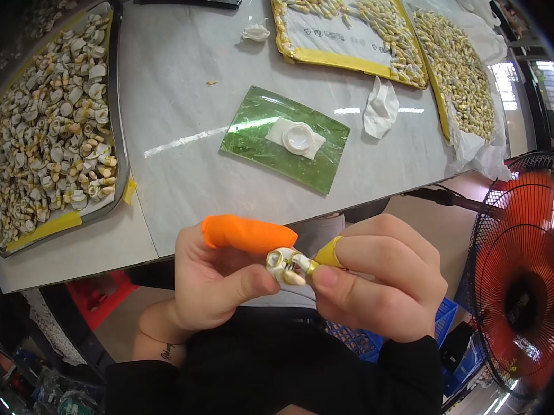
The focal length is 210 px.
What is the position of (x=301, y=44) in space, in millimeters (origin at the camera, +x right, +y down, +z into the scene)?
(27, -163, 165)

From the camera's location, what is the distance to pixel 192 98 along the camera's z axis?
0.524 feet

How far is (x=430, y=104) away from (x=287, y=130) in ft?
0.722

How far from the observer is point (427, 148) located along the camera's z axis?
0.718 feet

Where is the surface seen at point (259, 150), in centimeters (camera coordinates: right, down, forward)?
(-1.4, -4.8, 17.7)

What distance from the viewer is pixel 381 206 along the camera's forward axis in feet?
3.349

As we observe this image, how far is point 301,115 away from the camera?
17.8 cm

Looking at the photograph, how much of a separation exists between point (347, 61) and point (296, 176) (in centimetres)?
14.1

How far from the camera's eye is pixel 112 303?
64.6cm

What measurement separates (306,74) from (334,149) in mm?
79

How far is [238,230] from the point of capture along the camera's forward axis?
11.4 cm

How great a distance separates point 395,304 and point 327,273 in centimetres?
3.7

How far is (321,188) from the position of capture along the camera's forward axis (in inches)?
7.67

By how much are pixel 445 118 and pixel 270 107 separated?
0.795 feet

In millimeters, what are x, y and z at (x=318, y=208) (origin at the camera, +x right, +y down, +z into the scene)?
(39, 1, 201)

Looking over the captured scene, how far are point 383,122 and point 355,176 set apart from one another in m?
0.070

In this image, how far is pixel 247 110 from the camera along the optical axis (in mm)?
169

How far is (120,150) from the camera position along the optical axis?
0.136m
